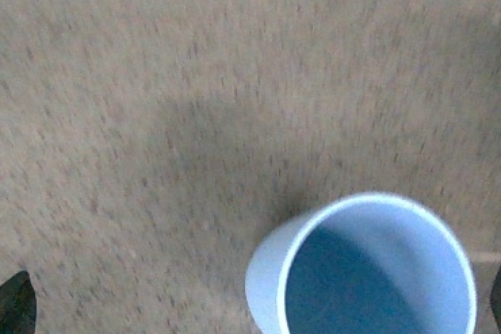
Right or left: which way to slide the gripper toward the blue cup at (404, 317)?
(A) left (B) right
B
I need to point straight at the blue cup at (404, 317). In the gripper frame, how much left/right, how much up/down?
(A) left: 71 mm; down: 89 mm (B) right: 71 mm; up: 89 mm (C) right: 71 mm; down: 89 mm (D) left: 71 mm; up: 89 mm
C
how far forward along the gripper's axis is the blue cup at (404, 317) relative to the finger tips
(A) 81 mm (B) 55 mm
A
